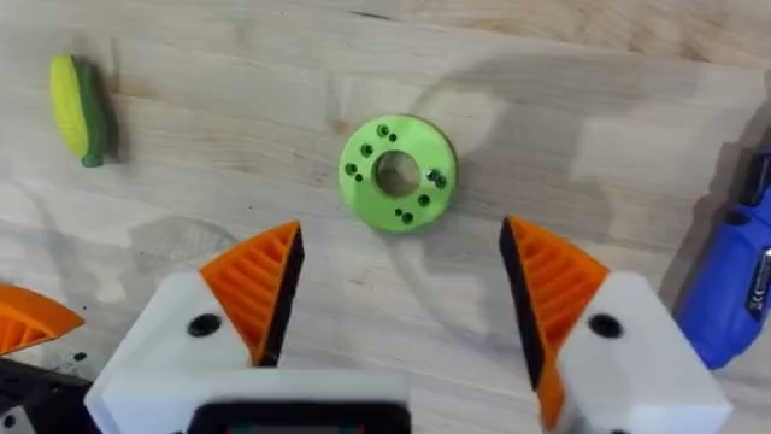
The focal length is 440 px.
- the green disc at pixel (395, 172) distance from lens: 350 millimeters
- the vegetable at pixel (78, 109) depth from viewpoint: 352 millimeters
- dist the green disc at pixel (395, 172) to the vegetable at pixel (78, 109): 259 millimeters
- object length the vegetable at pixel (78, 109): 91 millimeters
